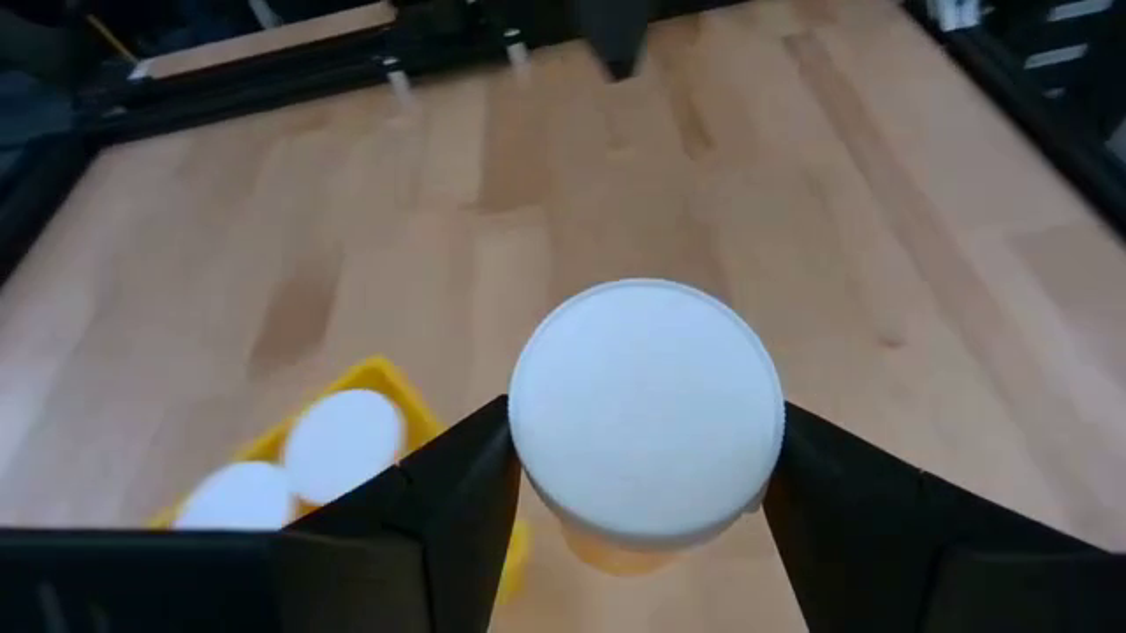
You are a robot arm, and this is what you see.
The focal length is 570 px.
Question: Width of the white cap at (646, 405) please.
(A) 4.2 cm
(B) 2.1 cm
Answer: (A) 4.2 cm

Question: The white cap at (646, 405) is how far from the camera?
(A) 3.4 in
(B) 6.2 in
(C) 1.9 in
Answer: (A) 3.4 in

